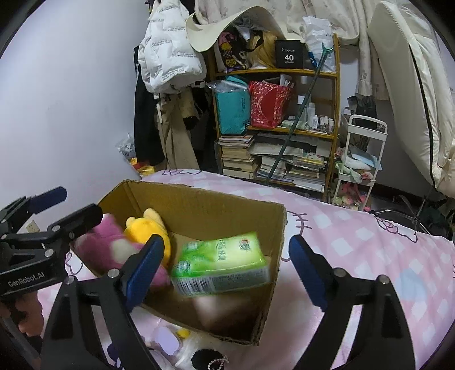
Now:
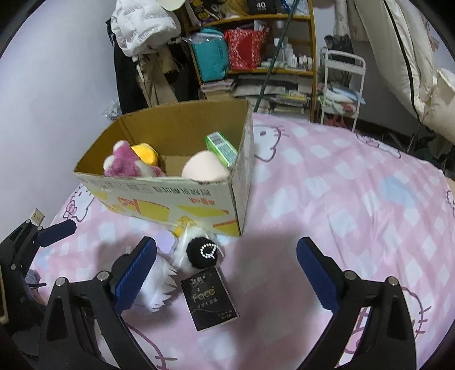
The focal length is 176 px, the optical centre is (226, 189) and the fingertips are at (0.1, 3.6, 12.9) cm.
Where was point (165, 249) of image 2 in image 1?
[169, 351]
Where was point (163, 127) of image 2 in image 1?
[175, 207]
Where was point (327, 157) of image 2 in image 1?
[349, 255]
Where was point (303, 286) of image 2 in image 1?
out of view
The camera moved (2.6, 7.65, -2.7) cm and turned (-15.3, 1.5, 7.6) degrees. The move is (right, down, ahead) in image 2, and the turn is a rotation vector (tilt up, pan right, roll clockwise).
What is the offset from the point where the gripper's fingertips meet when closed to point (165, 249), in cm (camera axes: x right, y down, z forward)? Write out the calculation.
In image 1: (169, 351)
Lens distortion: too large to triangulate
Depth ≈ 19.4 cm
Right of the camera ≈ -7.3 cm
Down from the camera ≈ 7.2 cm
From the fingertips = (right, down, depth) - fingertips = (-7.3, 7.2, 19.4) - (0.1, 3.6, 12.9) = (-7.4, 3.6, 6.5) cm
Between the fingers? no
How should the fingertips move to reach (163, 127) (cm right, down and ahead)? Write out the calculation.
In image 1: (175, 207)
Lens distortion: too large to triangulate
Depth ≈ 27.5 cm
Right of the camera ≈ -10.8 cm
Down from the camera ≈ -10.5 cm
From the fingertips = (right, down, depth) - fingertips = (-10.8, -10.5, 27.5) - (0.1, 3.6, 12.9) = (-10.9, -14.1, 14.6) cm
Between the fingers? no
